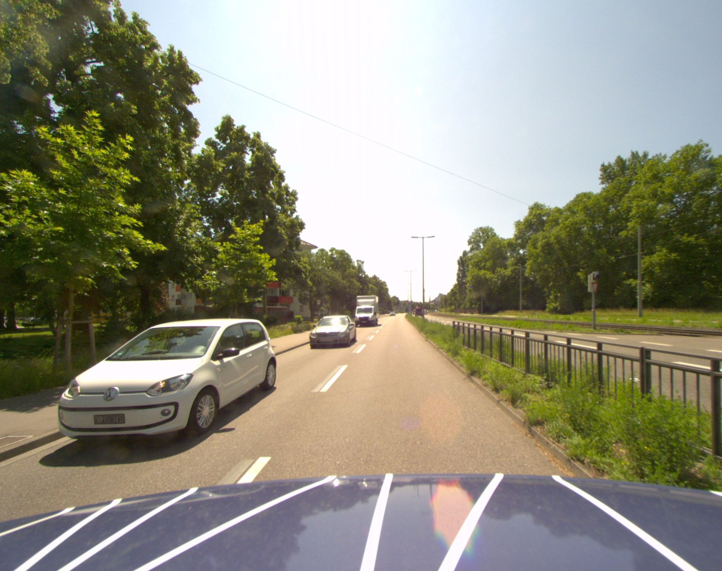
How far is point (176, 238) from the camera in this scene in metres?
15.9

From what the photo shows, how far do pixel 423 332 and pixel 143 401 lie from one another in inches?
706

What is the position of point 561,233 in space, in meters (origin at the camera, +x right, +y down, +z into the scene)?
(34.39, -8.83, 53.87)

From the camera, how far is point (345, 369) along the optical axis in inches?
369

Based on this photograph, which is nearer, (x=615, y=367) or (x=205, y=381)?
(x=615, y=367)

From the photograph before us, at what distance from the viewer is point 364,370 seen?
912cm

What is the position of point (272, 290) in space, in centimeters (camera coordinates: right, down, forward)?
(-1540, 109, 5930)

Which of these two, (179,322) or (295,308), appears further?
(295,308)

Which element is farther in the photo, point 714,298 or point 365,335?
point 714,298

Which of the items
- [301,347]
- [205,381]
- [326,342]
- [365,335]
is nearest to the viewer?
[205,381]

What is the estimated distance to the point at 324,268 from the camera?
47.9m

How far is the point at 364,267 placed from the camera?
7594 centimetres

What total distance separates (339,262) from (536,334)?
38052mm

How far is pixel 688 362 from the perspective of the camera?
845 centimetres

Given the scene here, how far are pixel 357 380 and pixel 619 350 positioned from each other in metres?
10.4

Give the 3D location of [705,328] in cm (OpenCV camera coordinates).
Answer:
(2142, 268, 1827)

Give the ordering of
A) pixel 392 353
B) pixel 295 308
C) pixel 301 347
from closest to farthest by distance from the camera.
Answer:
pixel 392 353 → pixel 301 347 → pixel 295 308

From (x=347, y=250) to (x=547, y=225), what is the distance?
39.2 m

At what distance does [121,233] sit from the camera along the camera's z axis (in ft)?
30.5

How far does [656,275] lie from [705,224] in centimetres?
810

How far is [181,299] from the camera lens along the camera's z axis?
66441mm

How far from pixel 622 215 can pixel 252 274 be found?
57.5m

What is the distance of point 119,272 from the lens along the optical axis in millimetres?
9110
